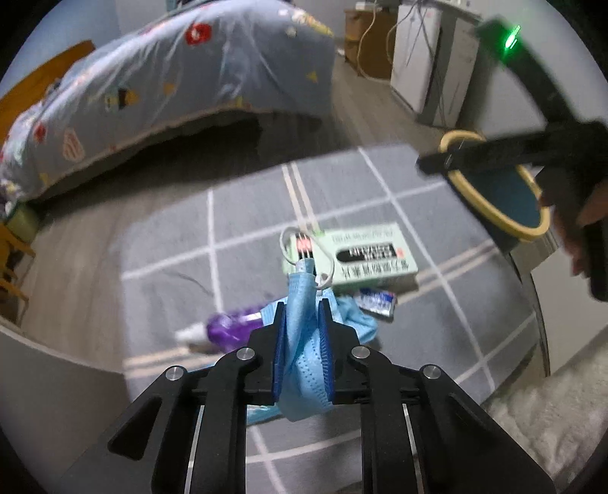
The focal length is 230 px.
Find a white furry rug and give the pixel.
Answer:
(551,410)

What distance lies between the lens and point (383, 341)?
8.41 inches

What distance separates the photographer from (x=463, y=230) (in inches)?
10.67

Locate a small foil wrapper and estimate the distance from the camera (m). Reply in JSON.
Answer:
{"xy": [376, 302], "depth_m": 0.225}

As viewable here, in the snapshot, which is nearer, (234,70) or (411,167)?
(411,167)

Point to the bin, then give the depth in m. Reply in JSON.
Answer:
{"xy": [498, 224], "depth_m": 0.248}

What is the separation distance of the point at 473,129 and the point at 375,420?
3.988 feet

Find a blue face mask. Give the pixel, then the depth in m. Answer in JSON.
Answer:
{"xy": [304, 361], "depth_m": 0.094}

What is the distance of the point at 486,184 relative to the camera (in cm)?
41.7

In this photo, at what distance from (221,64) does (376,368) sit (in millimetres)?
671

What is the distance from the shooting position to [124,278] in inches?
10.00

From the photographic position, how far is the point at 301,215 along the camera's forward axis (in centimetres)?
29.8

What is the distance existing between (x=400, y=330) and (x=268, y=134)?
64.1 centimetres

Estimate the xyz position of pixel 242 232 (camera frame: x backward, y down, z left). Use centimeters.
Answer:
(-28.8, -2.3, 7.8)

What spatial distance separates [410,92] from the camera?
818 mm

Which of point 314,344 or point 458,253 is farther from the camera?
point 458,253

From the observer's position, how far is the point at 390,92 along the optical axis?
3.435ft

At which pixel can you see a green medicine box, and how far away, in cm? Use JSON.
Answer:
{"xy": [365, 258], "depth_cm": 23.3}

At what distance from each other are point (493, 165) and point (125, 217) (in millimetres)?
904

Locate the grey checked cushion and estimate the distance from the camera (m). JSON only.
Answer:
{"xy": [437, 304], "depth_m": 0.227}

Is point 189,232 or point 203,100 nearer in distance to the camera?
point 189,232

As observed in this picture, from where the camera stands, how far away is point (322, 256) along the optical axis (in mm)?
238

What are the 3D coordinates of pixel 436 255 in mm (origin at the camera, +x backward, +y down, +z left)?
(-257, 6, -163)
